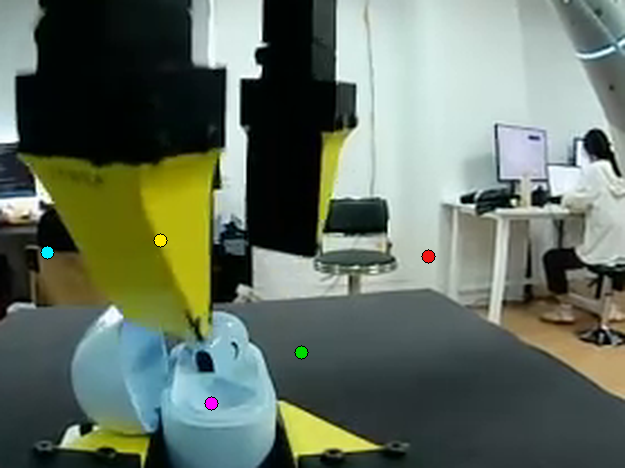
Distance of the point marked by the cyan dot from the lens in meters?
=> 1.44
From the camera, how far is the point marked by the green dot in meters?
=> 0.52
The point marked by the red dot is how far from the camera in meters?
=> 2.97
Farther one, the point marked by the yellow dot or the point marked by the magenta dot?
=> point marked by the magenta dot
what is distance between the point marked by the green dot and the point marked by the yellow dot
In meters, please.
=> 0.48
